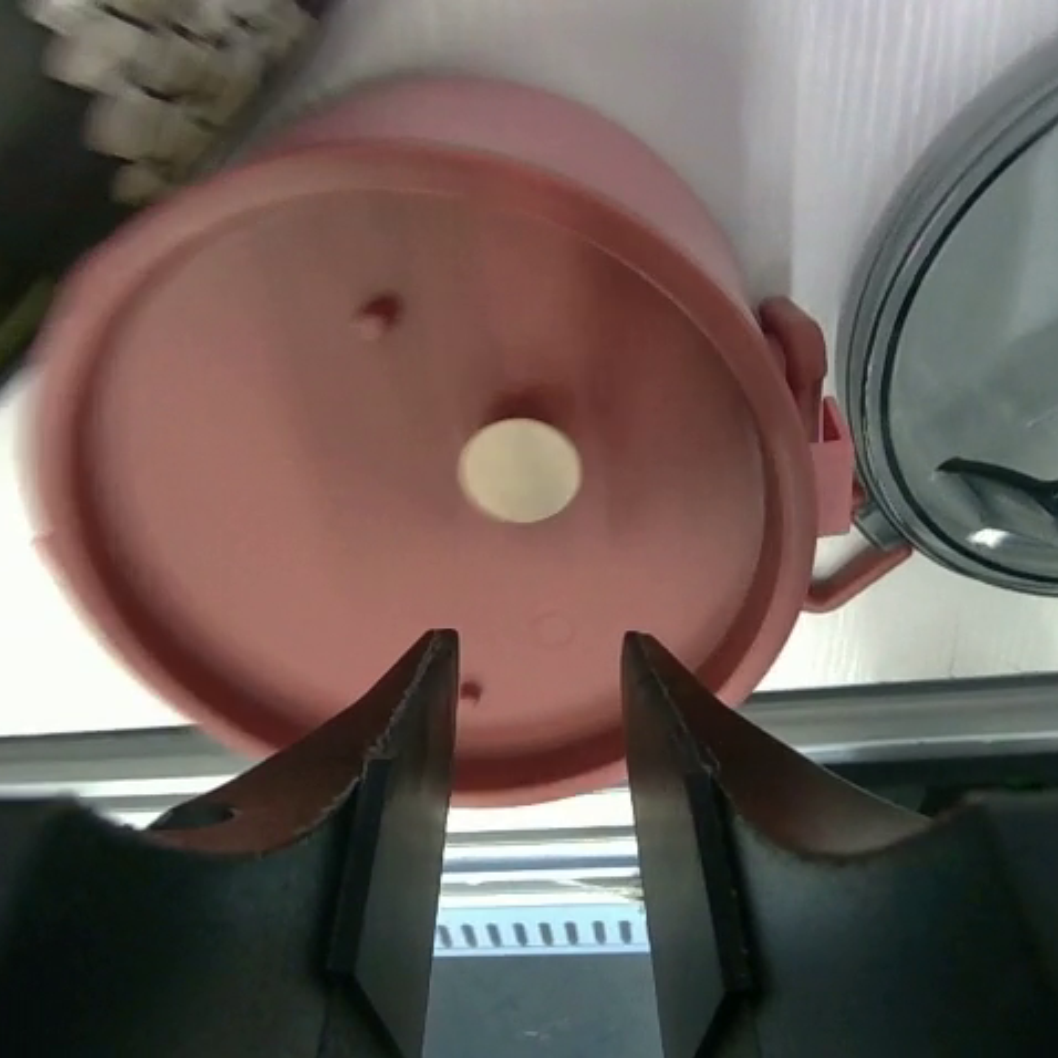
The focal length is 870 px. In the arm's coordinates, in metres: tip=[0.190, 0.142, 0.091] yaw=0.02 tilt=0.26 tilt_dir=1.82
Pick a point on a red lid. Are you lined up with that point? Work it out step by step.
Red lid: pixel (375, 392)
Going straight down, the gripper lands at: (548, 556)
Gap right in the image ≈ -0.030 m
Gap up in the image ≈ 0.036 m
Image right, in the arm's axes = (cos(yaw), sin(yaw)) = (cos(0.02), sin(0.02)) = (1.000, 0.020)
Image up, in the arm's axes = (-sin(yaw), cos(yaw)) = (-0.020, 1.000)
Move = gap right · image right + gap up · image up = -0.030 · (1.000, 0.020) + 0.036 · (-0.020, 1.000) = (-0.031, 0.035) m
Target = tip + move = (0.190, 0.142) + (-0.031, 0.035) = (0.159, 0.177) m
Length of the move = √((-0.031)² + 0.035²) = 0.047 m
Lined up (within 0.02 m)? 0.047 ≥ 0.02, so no
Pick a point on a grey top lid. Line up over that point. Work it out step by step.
Grey top lid: pixel (1043, 330)
Going straight down, the gripper lands at: (548, 556)
Gap right in the image ≈ 0.109 m
Gap up in the image ≈ 0.028 m
Image right, in the arm's axes = (cos(yaw), sin(yaw)) = (cos(0.02), sin(0.02)) = (1.000, 0.020)
Image up, in the arm's axes = (-sin(yaw), cos(yaw)) = (-0.020, 1.000)
Move = gap right · image right + gap up · image up = 0.109 · (1.000, 0.020) + 0.028 · (-0.020, 1.000) = (0.108, 0.030) m
Target = tip + move = (0.190, 0.142) + (0.108, 0.030) = (0.298, 0.172) m
Length of the move = √(0.108² + 0.030²) = 0.112 m
Lined up to begin with (within 0.02 m)? 0.112 ≥ 0.02, so no
